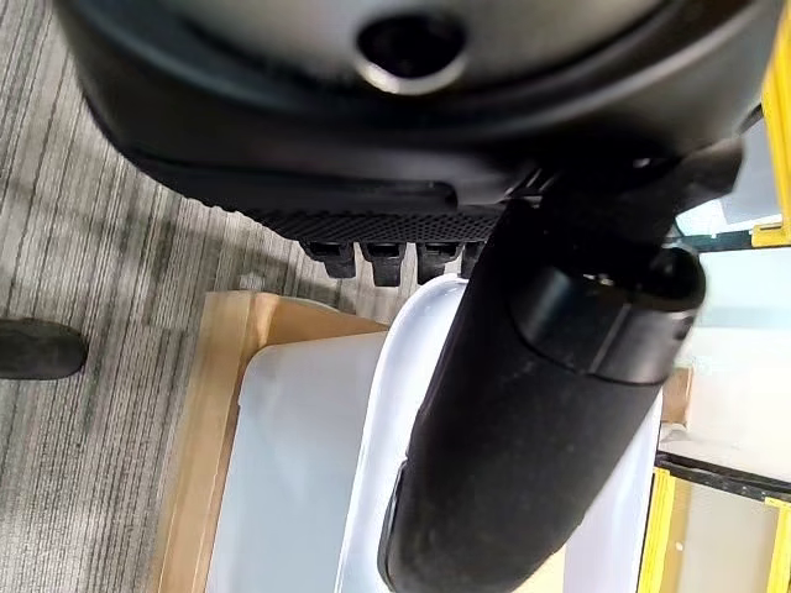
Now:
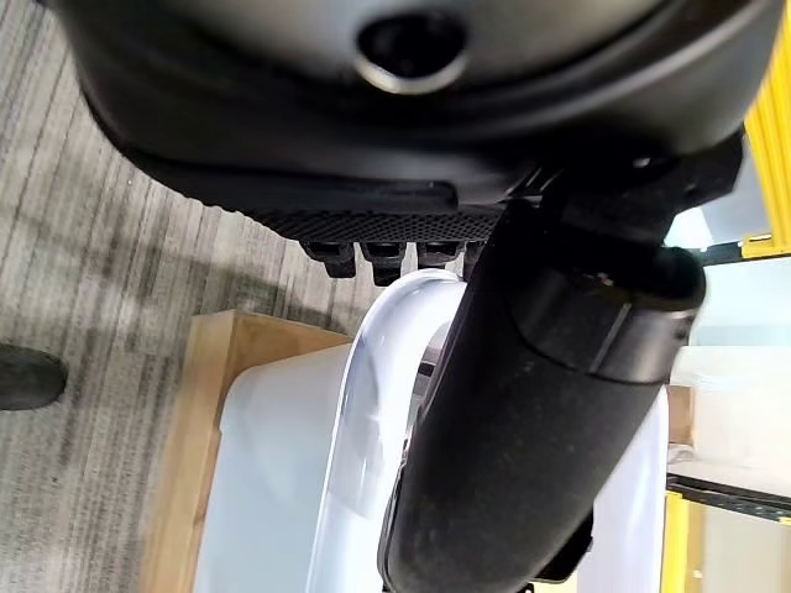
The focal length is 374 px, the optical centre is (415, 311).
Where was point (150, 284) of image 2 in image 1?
[165, 260]
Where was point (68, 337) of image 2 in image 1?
[87, 311]
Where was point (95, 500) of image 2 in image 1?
[116, 465]
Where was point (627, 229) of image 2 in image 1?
on the gripper
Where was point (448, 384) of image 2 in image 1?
on the gripper
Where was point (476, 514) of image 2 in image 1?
on the gripper
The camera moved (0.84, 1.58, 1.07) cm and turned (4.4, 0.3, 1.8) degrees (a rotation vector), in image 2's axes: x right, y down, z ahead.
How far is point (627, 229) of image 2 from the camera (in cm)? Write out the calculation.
Match in image 1: it moves with the camera, so can't triangulate
Depth by eye: about 6.5 cm
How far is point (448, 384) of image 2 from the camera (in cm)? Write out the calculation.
Match in image 1: it moves with the camera, so can't triangulate
Depth by eye: about 8.4 cm
